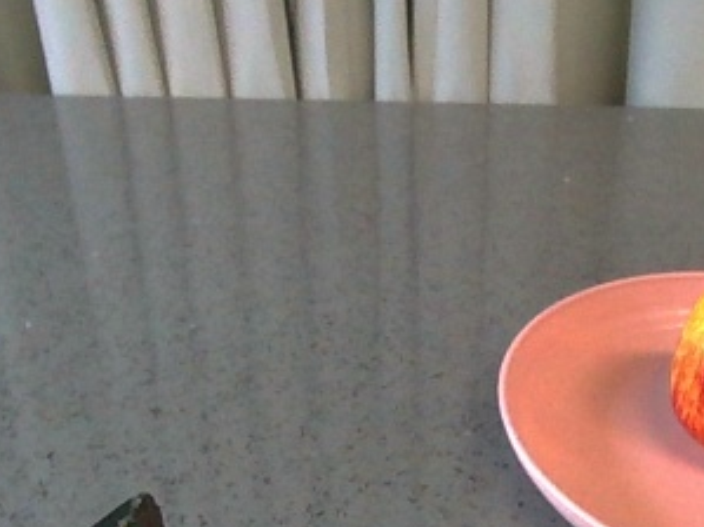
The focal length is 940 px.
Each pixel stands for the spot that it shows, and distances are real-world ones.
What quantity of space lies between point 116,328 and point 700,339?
0.873 feet

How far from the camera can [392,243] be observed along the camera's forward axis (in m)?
0.52

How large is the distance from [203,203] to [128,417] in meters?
0.22

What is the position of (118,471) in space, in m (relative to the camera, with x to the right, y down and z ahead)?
(-0.085, 0.077, 0.353)

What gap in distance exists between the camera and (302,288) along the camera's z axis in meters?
0.48

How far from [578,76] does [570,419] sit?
17.47 inches

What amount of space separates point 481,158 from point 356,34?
0.533 feet

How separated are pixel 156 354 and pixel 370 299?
4.10 inches

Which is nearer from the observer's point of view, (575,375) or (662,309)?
(575,375)

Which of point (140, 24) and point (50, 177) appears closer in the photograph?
point (50, 177)

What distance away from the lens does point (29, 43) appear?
0.79m

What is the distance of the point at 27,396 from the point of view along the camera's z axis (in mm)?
401

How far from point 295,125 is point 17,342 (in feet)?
1.03

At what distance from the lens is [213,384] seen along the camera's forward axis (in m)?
0.40

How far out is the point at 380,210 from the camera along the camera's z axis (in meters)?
0.56

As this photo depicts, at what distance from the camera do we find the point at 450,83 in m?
0.73

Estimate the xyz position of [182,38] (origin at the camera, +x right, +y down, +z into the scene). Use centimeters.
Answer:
(-12.7, -17.1, 74.5)

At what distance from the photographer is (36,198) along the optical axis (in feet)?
1.96

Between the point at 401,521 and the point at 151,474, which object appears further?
the point at 151,474

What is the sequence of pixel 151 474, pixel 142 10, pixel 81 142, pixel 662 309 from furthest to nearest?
1. pixel 142 10
2. pixel 81 142
3. pixel 662 309
4. pixel 151 474

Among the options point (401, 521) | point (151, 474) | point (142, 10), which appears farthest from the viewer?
point (142, 10)

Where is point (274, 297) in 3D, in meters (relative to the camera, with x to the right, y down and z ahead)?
(-0.037, 0.017, 0.468)

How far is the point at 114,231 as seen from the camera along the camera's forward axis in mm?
546
